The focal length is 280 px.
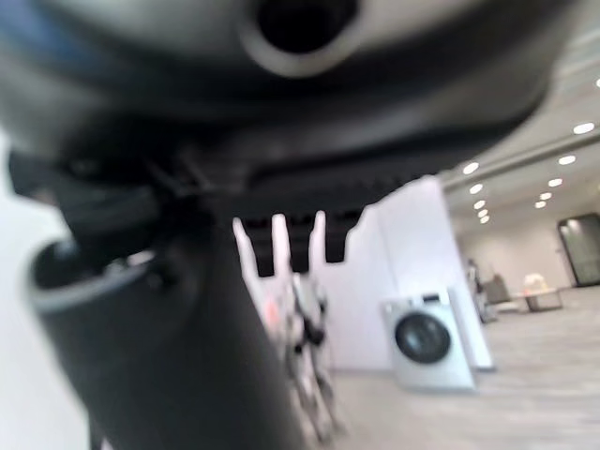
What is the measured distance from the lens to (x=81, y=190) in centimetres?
4.9

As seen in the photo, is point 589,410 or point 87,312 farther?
point 589,410

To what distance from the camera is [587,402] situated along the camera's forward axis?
1.292 meters

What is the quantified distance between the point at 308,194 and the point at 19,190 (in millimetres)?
54

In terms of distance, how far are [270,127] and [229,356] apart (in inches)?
1.86

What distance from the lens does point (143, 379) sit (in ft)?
0.179

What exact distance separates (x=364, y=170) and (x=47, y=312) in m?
0.064

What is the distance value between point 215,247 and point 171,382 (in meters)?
0.028

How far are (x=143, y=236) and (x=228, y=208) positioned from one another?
0.75 inches

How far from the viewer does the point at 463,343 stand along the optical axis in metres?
1.771

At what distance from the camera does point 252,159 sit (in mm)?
52

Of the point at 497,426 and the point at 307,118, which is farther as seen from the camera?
the point at 497,426

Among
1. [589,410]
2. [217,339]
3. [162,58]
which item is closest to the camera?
[162,58]

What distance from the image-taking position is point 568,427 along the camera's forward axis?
1.163 meters

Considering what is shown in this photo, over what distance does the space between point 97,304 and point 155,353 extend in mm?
14

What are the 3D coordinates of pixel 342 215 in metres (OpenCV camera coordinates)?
(0.016, -0.007, 0.105)

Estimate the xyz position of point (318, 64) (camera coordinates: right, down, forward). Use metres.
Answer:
(0.003, -0.025, 0.042)

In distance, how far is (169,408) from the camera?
2.24 inches

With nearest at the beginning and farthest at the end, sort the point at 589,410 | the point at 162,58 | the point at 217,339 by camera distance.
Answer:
the point at 162,58
the point at 217,339
the point at 589,410

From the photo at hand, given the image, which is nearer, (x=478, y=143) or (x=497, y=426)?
(x=478, y=143)

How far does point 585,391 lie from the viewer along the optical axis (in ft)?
4.571

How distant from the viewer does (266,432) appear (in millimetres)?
67

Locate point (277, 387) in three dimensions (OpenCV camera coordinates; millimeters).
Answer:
(-5, 39, 72)
